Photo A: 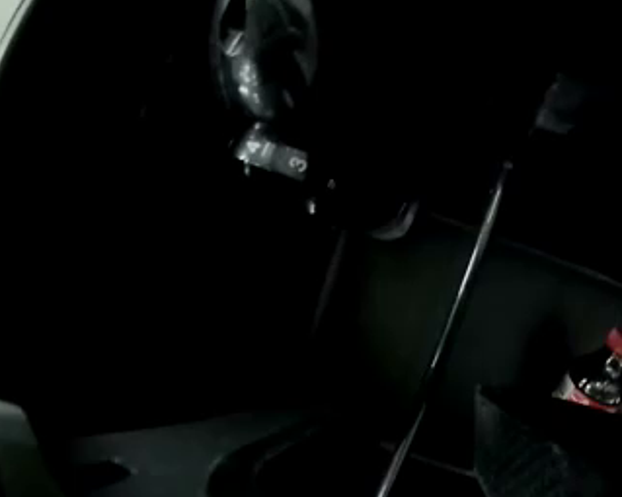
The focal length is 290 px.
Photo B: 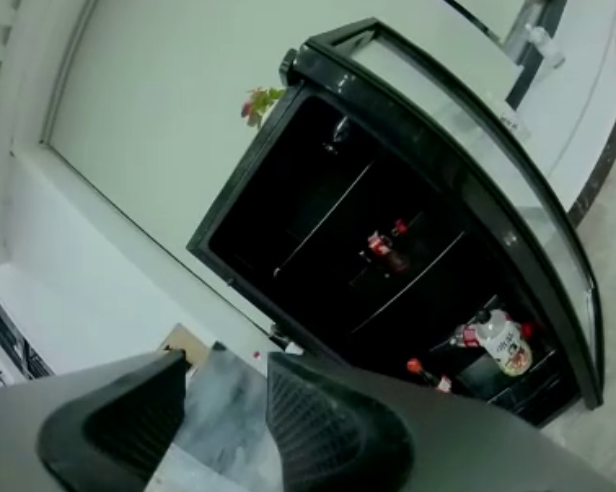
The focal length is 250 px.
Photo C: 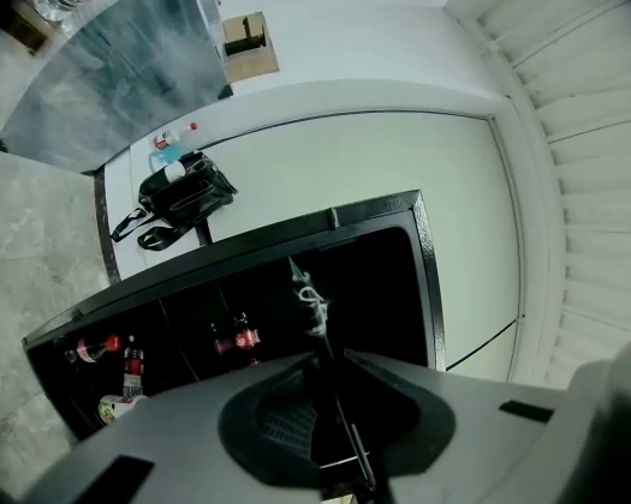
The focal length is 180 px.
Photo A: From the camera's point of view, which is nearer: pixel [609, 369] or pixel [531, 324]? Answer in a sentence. Between pixel [609, 369] and pixel [531, 324], the one closer to the camera is pixel [609, 369].
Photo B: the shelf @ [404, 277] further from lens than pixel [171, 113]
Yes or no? no
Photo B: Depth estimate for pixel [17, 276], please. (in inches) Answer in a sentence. The estimated depth of pixel [17, 276] from the camera is 48.0 inches.
